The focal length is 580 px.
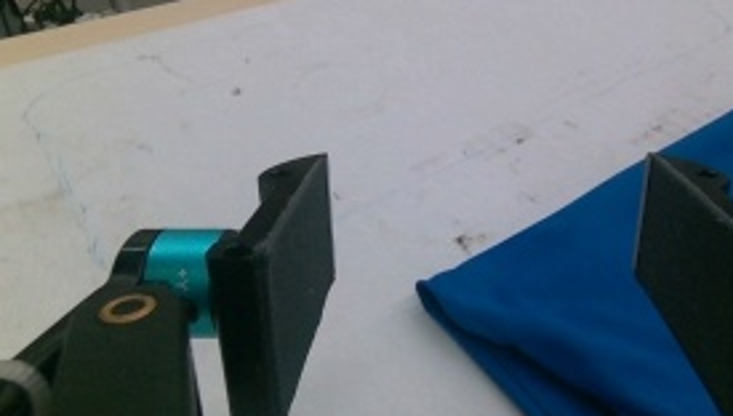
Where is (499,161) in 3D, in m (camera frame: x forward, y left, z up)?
(0.267, -0.063, 0.022)

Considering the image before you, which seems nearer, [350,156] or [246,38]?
[350,156]

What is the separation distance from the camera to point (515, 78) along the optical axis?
12.63 inches

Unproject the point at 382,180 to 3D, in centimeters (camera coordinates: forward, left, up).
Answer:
(26.0, -0.8, 1.3)

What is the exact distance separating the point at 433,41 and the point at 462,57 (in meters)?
0.03

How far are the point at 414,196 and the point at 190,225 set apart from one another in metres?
0.09

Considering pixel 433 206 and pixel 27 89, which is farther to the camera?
pixel 27 89

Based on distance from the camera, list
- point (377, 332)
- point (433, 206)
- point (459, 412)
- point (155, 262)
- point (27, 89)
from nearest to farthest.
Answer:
point (155, 262), point (459, 412), point (377, 332), point (433, 206), point (27, 89)

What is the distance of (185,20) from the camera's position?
0.38 m

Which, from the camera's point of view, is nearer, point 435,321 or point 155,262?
point 155,262

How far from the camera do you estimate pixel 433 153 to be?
0.896 feet

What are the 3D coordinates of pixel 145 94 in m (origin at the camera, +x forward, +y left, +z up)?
(0.316, 0.114, 0.060)

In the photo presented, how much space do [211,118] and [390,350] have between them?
16.2cm

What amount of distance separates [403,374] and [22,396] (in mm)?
134

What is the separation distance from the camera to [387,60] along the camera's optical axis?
0.34 metres

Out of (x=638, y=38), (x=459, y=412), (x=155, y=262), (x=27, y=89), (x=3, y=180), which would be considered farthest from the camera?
(x=638, y=38)

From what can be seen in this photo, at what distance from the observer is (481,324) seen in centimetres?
19.2

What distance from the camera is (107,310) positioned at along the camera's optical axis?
0.07m

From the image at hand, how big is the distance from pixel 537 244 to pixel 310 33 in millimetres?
216

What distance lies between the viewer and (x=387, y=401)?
18.2 cm

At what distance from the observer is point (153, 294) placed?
75mm

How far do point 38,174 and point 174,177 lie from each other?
0.192 feet

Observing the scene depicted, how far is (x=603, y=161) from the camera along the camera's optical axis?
265 millimetres
